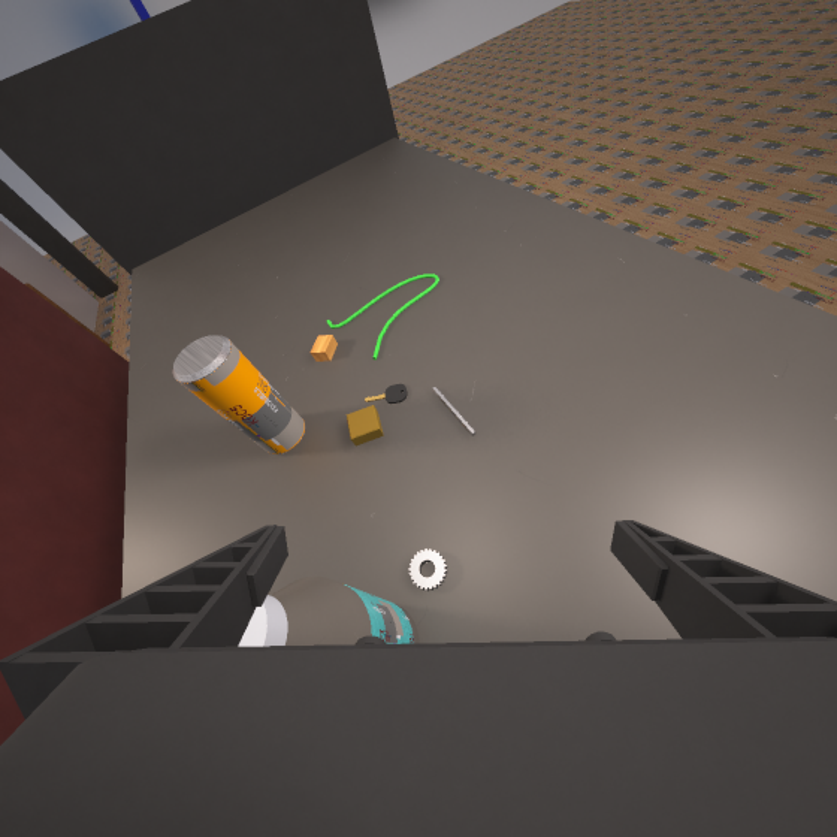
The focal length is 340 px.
The block @ column 365, row 425 lies to the gripper's left.
To face the block @ column 323, row 348 head-on, the hand should translate 0.127 meters left and 0.021 meters up.
In the gripper's forward direction, the gap from the tips to the block @ column 323, row 348 measures 0.357 meters.
The approach depth from the fingertips to the key is about 0.288 meters.
Ignoring sideways offset, the driver bit is ahead of the fingertips along the approach axis by 0.248 meters.
The sideways correction needed to align the end effector with the driver bit is 0.031 meters right.
